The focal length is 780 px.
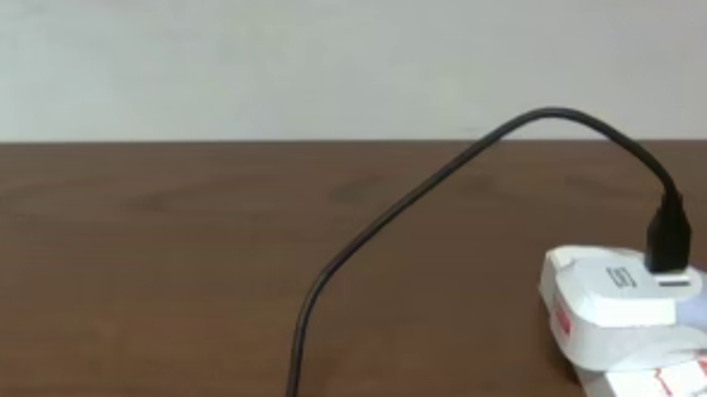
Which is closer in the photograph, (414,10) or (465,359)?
(465,359)

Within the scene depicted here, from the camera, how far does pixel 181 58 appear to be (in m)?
0.586

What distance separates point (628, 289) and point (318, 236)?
203mm

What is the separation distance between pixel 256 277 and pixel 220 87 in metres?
0.207

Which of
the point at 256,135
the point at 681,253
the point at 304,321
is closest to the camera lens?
the point at 681,253

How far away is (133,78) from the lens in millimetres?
591

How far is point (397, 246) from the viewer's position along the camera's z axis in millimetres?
475

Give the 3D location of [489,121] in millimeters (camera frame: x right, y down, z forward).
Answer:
(103, -58, 620)

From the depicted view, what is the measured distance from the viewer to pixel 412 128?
0.620 meters

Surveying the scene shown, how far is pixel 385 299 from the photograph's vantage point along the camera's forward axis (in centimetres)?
42.4

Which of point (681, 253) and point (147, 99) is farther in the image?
point (147, 99)

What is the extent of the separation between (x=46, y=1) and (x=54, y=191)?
0.141 meters

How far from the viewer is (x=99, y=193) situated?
1.752 feet

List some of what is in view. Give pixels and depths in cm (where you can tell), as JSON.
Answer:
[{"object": "cable", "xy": [296, 345]}, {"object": "socket", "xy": [681, 395], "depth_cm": 31.3}]

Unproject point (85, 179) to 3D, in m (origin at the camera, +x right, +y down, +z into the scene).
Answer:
(-0.195, -0.014, 0.554)

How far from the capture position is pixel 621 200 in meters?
0.529

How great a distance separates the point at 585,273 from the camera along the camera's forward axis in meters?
0.346

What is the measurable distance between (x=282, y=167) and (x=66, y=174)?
0.159 m
